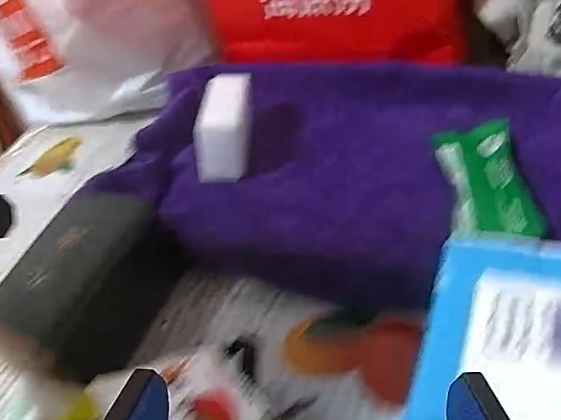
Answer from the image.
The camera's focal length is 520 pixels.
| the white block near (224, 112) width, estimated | 3.9 cm |
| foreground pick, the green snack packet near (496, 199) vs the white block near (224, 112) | the green snack packet |
